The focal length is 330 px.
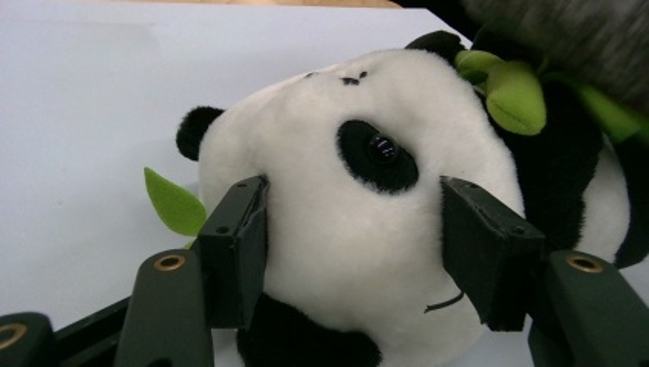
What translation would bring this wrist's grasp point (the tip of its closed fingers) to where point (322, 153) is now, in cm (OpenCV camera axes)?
(-1.0, -1.7, -0.3)

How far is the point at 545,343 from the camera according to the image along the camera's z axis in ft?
0.208

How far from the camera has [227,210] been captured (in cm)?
7.8

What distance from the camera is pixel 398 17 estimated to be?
0.479 meters

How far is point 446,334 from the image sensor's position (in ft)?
0.395

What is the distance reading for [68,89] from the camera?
0.667ft

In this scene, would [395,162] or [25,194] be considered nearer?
[395,162]

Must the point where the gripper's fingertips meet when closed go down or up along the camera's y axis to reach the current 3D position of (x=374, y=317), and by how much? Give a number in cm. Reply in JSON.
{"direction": "down", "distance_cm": 3.8}

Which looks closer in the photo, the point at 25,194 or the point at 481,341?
the point at 25,194

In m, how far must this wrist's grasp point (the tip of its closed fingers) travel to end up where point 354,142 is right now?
0.021

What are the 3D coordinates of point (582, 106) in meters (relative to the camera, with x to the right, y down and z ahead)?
(0.100, -0.030, 0.128)

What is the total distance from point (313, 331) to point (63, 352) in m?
0.073

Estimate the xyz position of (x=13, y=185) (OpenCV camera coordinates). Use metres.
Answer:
(-0.149, 0.001, 0.157)

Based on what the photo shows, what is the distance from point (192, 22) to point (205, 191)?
241 millimetres

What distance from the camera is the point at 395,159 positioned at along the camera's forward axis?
11.4 centimetres

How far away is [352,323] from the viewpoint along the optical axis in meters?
0.112

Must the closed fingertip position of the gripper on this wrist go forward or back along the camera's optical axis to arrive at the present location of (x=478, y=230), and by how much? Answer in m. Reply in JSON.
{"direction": "back", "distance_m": 0.038}

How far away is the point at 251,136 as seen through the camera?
10.3 centimetres

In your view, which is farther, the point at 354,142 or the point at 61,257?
the point at 61,257

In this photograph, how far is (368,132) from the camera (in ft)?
0.380

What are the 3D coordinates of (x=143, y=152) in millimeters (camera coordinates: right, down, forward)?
(-107, -19, 194)

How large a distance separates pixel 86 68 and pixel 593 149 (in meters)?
0.285

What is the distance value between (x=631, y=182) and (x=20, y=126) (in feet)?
0.961

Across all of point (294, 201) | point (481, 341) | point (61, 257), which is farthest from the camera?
point (481, 341)

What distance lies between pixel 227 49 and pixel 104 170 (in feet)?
0.519

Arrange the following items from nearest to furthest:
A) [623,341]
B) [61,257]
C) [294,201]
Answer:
1. [623,341]
2. [294,201]
3. [61,257]

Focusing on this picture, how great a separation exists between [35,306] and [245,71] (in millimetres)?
210
